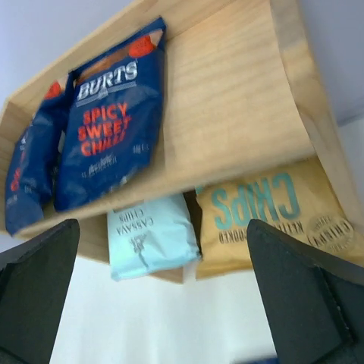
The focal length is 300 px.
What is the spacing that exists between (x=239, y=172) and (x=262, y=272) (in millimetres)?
112

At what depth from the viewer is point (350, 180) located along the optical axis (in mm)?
239

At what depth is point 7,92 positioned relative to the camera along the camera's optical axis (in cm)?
51.7

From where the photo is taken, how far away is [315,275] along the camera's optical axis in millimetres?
84

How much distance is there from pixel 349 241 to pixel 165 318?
19.11 inches

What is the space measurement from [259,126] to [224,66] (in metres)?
0.08

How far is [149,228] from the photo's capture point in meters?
0.45

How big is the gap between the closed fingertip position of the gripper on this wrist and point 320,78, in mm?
117

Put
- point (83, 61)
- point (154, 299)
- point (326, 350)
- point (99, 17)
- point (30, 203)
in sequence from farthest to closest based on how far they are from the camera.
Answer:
point (154, 299) → point (99, 17) → point (83, 61) → point (30, 203) → point (326, 350)

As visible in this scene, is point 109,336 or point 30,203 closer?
point 30,203

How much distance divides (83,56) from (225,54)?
7.20 inches

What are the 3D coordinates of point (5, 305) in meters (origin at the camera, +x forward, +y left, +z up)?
(0.078, 0.049, -0.034)

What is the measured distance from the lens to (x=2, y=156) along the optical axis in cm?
39.1

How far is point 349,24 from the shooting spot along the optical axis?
45.3 cm

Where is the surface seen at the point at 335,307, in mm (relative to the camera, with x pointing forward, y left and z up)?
(75, -38, -31)

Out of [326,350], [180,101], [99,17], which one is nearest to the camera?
[326,350]

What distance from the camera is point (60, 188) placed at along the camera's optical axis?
307mm

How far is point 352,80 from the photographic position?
546 mm

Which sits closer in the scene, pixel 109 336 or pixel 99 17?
pixel 99 17

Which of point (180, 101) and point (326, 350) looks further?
point (180, 101)

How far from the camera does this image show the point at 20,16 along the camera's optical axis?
40.9 centimetres

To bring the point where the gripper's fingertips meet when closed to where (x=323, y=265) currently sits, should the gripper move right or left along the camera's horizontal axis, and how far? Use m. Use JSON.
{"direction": "right", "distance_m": 0.051}

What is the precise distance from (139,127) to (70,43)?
0.917ft

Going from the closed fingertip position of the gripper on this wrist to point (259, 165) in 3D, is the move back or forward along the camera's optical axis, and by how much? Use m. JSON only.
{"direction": "forward", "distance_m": 0.072}

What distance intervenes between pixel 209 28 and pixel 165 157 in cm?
14.6

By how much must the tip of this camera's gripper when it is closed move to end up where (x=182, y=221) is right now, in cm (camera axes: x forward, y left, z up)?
(27.5, -1.0, -3.6)

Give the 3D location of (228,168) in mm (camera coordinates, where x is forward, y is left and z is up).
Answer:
(228, -35, 10)
